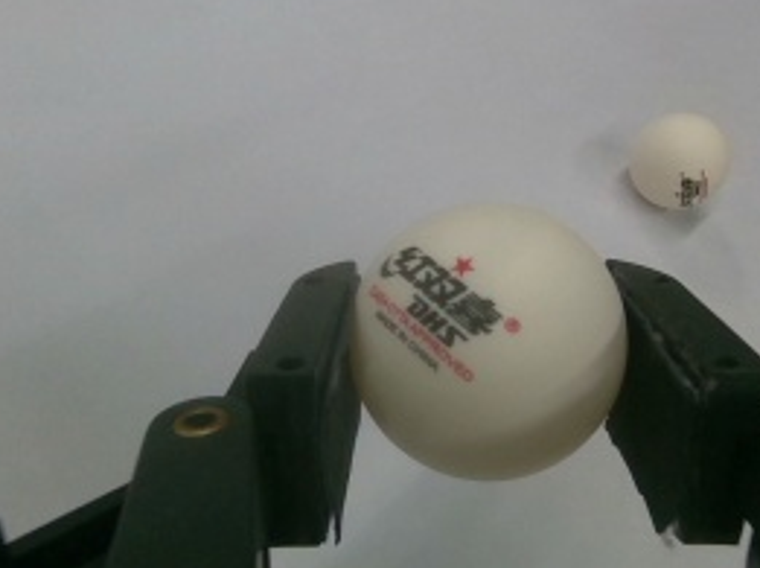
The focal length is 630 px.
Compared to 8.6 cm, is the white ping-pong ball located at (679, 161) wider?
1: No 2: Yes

1

